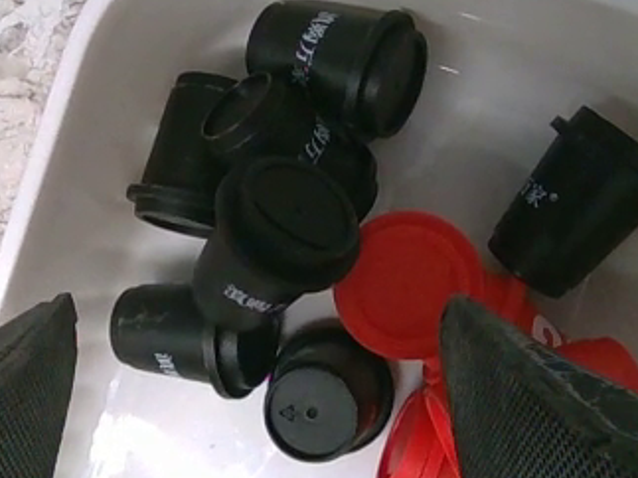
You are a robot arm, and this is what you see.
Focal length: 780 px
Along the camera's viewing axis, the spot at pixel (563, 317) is 21.9 centimeters out.
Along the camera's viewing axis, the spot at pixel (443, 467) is 19.6 centimeters out.
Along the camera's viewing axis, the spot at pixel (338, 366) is 19.8 centimeters out.
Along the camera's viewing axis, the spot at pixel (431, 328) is 18.8 centimeters out.
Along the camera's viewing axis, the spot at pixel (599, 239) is 19.6 centimeters out.
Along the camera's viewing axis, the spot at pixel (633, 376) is 17.3 centimeters out.
